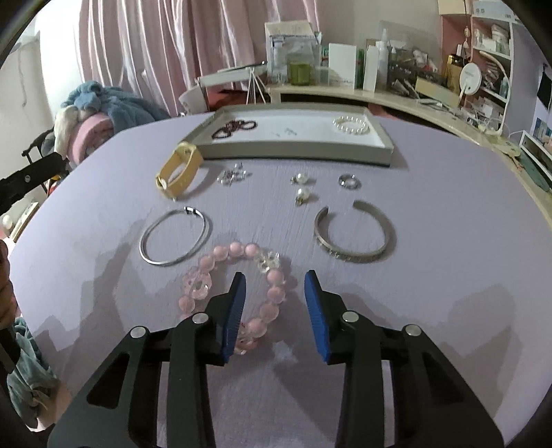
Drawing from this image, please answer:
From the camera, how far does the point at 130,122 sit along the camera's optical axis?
0.795 m

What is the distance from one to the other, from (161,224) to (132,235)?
3.8 centimetres

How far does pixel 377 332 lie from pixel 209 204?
0.195 m

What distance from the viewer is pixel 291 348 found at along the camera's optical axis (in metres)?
0.116

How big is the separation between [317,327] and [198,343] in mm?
48

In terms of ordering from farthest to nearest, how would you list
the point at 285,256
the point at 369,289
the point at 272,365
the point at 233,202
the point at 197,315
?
the point at 233,202 → the point at 285,256 → the point at 369,289 → the point at 272,365 → the point at 197,315

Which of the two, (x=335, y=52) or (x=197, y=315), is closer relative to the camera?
(x=197, y=315)

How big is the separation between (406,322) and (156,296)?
0.620 ft

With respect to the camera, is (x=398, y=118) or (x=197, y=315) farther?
(x=398, y=118)

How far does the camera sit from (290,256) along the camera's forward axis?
0.164 meters

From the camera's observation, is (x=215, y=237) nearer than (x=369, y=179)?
Yes

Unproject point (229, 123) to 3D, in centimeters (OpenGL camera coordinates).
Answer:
(-9.0, 19.6, -37.4)

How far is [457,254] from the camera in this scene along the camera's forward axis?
0.146 meters

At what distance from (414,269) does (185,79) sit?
126.7cm

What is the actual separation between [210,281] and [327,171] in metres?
0.177

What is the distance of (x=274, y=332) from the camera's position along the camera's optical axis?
4.90 inches

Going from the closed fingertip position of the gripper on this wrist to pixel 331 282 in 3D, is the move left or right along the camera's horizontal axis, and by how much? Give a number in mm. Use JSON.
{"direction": "right", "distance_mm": 39}

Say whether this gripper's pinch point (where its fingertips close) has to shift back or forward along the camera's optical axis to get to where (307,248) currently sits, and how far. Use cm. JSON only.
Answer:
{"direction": "forward", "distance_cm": 3.9}

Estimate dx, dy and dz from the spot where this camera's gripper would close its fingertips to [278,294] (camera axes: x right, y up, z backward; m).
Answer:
(0.001, -0.010, -0.005)

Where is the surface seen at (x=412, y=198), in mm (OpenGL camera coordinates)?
(152, 28, -201)

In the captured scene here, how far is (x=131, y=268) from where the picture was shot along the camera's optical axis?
163 mm

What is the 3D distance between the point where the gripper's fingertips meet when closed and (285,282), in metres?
0.021

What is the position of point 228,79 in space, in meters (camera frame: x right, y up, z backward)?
(-0.166, 0.509, -0.613)

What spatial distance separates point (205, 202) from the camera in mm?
219

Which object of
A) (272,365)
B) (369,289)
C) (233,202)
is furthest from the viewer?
(233,202)

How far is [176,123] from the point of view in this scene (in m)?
0.449

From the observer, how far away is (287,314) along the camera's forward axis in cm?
13.2
